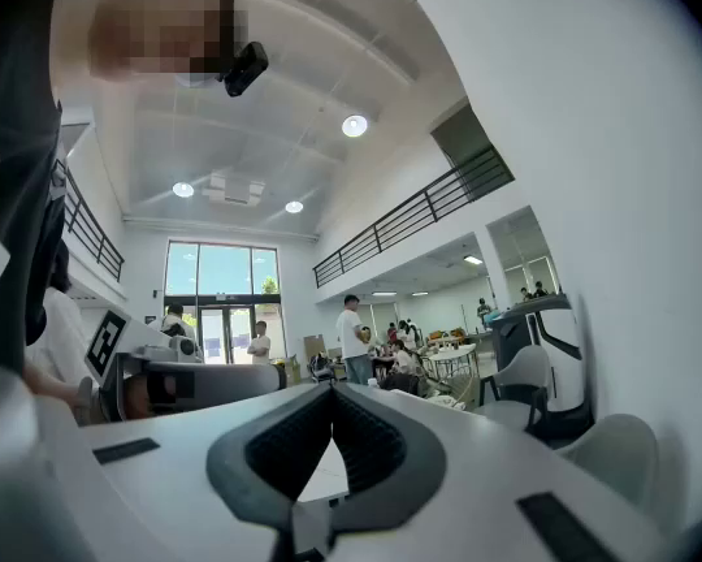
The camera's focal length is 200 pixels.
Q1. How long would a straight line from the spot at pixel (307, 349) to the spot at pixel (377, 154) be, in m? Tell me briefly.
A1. About 5.80 m.

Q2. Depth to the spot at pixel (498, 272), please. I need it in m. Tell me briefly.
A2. Estimated at 2.60 m.

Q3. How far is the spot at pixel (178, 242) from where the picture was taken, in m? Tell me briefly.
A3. Around 4.57 m.

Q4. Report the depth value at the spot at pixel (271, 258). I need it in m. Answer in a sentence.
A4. It's roughly 6.10 m from the lens.

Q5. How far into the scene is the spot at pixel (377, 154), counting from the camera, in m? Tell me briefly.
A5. 4.60 m.

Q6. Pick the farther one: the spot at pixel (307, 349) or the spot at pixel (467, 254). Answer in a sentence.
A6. The spot at pixel (307, 349) is farther.

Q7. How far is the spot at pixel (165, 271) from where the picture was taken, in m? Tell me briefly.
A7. Depth: 4.15 m.

